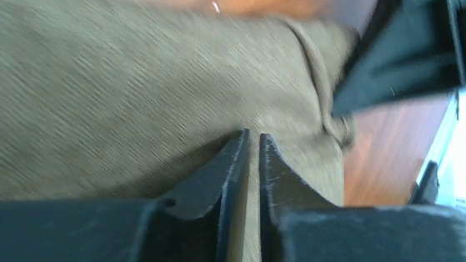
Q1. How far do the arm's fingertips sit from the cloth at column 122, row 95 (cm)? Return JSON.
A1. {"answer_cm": 6.2}

